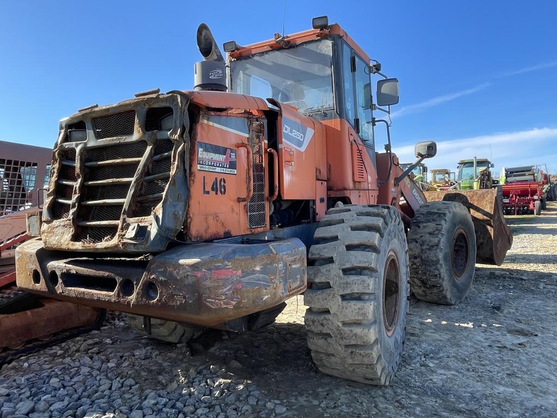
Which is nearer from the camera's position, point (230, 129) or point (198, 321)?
point (198, 321)

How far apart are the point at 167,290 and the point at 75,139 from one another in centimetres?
159

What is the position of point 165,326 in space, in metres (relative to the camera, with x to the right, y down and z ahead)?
(-1.10, 1.14, 3.87)

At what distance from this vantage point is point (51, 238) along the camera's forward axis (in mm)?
2957

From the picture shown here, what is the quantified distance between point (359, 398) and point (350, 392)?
0.11 meters

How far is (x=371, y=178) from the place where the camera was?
16.3 feet

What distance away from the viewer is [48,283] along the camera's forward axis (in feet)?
9.43

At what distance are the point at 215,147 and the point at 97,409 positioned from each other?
6.80ft

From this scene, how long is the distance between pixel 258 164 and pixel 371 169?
7.43ft

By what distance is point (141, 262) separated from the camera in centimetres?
262

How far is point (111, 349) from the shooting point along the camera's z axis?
411 cm

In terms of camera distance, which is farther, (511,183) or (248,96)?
(511,183)

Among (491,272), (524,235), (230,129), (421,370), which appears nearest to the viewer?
(230,129)

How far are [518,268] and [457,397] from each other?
596 centimetres

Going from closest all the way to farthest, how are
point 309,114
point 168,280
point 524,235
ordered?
point 168,280 < point 309,114 < point 524,235

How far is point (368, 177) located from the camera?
4801 mm

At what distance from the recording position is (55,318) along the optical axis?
432cm

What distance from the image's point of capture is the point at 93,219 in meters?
2.89

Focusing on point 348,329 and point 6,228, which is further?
point 6,228

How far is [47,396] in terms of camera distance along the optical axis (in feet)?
10.1

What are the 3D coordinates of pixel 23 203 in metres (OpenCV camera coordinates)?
(-3.51, -0.07, 5.49)

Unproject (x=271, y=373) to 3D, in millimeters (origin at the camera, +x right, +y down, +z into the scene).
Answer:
(-63, 1417, 3443)

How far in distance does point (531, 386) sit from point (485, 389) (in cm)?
41
